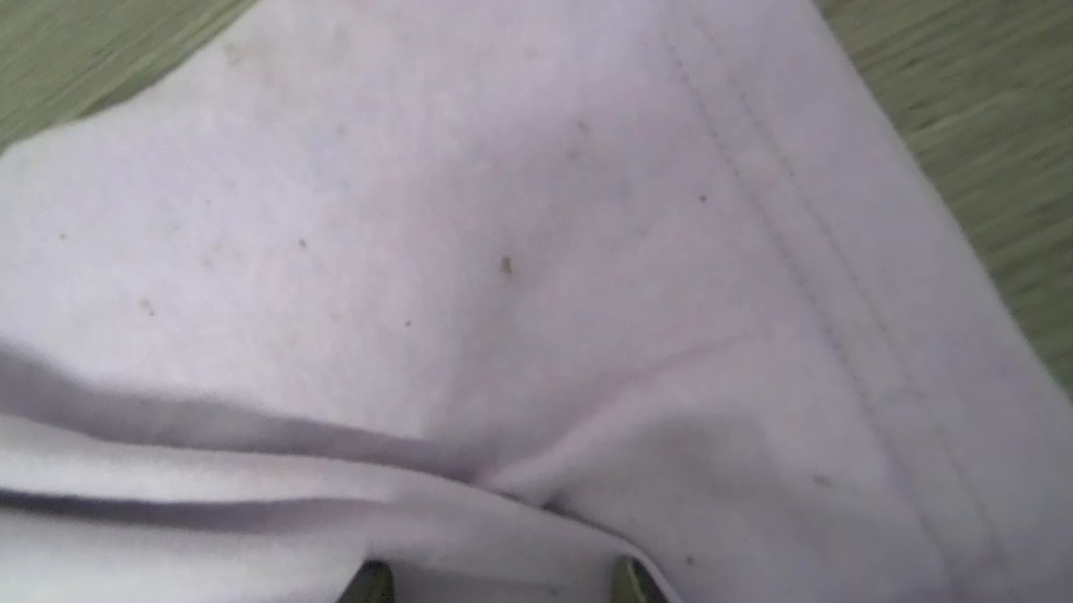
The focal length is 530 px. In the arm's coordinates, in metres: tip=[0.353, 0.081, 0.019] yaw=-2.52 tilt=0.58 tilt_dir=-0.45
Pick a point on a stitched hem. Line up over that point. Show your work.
Stitched hem: pixel (802, 200)
Where the gripper would land: (503, 583)
Error right in the image ≈ 0.051 m
Error up in the image ≈ 0.063 m
Image right, in the arm's axes = (cos(yaw), sin(yaw)) = (cos(-2.52), sin(-2.52)) = (-0.813, -0.582)
Image up, in the arm's axes = (-sin(yaw), cos(yaw)) = (0.582, -0.813)
Move = error right × image right + error up × image up = 0.051 × (-0.813, -0.582) + 0.063 × (0.582, -0.813) = (-0.005, -0.081) m
Goal = tip + move = (0.353, 0.081) + (-0.005, -0.081) = (0.348, 0.000) m
Distance to move = √((-0.005)² + (-0.081)²) = 0.081 m
Lined up to begin with (within 0.02 m)? 0.081 ≥ 0.02, so no
